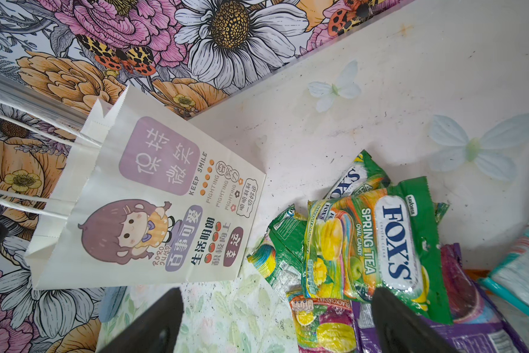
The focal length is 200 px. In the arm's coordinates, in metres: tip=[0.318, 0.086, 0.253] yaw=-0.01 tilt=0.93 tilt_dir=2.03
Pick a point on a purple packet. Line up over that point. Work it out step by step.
Purple packet: at (480, 332)
Where the gripper would land: (354, 274)
Error right in the picture ≈ 0.101 m
Error up in the picture ≈ -0.040 m
Picture right, in the arm's axes = (cos(yaw), sin(yaw)) = (cos(-0.01), sin(-0.01)) = (1.000, -0.010)
Picture up, in the arm's axes = (-sin(yaw), cos(yaw)) = (0.010, 1.000)
Move = error right × picture right + error up × picture up = 0.101 × (1.000, -0.010) + (-0.040) × (0.010, 1.000) = (0.101, -0.041) m
Goal = tip + move = (0.318, 0.086) + (0.101, -0.041) = (0.419, 0.045) m
Distance to move = √(0.101² + (-0.041)²) = 0.109 m
Lined up already (within 0.02 m)? 0.109 ≥ 0.02, so no
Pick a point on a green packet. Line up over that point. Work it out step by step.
Green packet: at (371, 234)
Where the gripper would land: (354, 274)
Error right in the picture ≈ 0.023 m
Error up in the picture ≈ 0.041 m
Picture right, in the arm's axes = (cos(yaw), sin(yaw)) = (cos(-0.01), sin(-0.01)) = (1.000, -0.010)
Picture up, in the arm's axes = (-sin(yaw), cos(yaw)) = (0.010, 1.000)
Move = error right × picture right + error up × picture up = 0.023 × (1.000, -0.010) + 0.041 × (0.010, 1.000) = (0.023, 0.041) m
Goal = tip + move = (0.318, 0.086) + (0.023, 0.041) = (0.341, 0.127) m
Distance to move = √(0.023² + 0.041²) = 0.047 m
Lined up already (within 0.02 m)? 0.047 ≥ 0.02, so no
